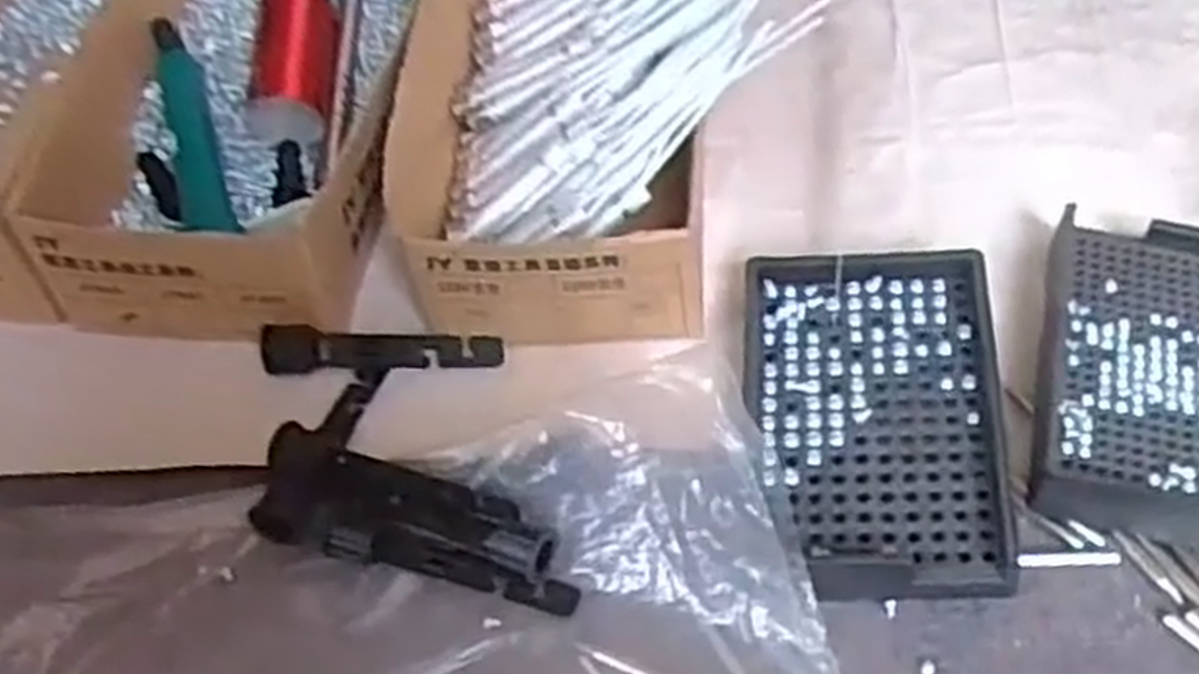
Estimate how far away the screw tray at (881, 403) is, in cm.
40.4
